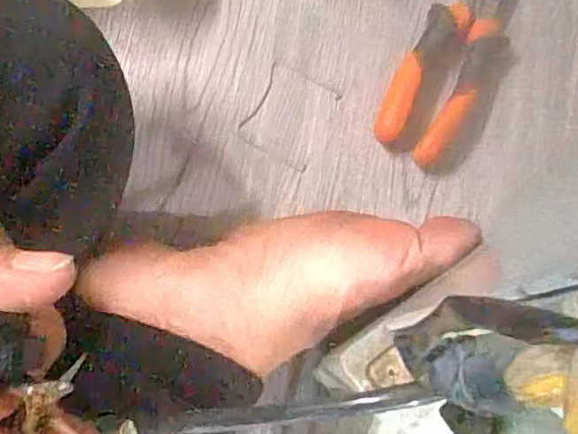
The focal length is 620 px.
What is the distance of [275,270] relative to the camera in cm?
33.6

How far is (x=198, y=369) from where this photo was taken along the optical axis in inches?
12.74

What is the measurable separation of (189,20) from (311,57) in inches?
3.74

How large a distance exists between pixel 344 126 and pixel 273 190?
0.226 feet

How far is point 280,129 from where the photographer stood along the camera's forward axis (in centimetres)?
43.1

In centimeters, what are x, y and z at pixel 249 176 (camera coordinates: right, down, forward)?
(-2.8, -2.8, 41.9)

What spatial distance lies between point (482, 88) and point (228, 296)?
24.0 cm

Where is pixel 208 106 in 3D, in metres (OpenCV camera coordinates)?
(-0.057, -0.078, 0.427)

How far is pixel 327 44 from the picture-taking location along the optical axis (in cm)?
45.2

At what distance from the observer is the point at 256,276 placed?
0.34 metres

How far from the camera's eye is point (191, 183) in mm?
411

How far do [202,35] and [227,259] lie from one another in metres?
0.19

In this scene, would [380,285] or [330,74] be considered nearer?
[380,285]

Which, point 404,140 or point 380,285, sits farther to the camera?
point 404,140

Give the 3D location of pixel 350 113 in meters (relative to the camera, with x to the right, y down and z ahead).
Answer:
(0.042, -0.073, 0.440)

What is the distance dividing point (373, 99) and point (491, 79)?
0.08 m

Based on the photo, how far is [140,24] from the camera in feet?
1.47

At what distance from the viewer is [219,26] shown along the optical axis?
0.45 meters

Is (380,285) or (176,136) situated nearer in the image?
(380,285)

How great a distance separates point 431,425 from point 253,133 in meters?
0.22

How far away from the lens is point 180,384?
1.041 feet
